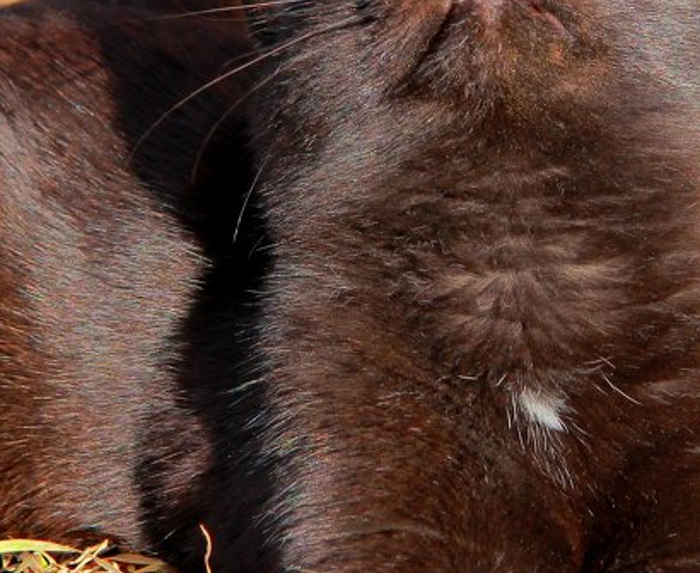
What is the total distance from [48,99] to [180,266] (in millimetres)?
468

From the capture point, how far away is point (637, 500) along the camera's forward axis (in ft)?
7.81

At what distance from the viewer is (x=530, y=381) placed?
7.94 ft

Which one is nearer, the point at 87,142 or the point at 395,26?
the point at 395,26

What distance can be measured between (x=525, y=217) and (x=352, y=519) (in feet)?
1.61

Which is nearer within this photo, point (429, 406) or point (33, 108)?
point (429, 406)

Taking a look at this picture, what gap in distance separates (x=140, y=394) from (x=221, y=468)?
0.70 ft

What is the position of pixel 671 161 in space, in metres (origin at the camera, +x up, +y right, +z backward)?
(0.18, 0.46, -2.51)

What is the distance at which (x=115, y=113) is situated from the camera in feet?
9.81

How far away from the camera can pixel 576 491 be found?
239 cm

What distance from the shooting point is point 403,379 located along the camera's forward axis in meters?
2.40

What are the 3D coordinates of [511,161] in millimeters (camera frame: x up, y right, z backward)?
(175, 224, -2433)

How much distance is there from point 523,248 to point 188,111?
30.6 inches

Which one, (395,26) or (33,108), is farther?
(33,108)

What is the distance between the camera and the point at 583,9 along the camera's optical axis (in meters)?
2.45

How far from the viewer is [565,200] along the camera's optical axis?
2.46m

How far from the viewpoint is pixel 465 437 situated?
2.38 metres

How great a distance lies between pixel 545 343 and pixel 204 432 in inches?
21.7

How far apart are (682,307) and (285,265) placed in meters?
0.56

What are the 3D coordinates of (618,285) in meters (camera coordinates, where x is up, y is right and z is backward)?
(0.00, 0.38, -2.47)

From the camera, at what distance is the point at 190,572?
2692 mm
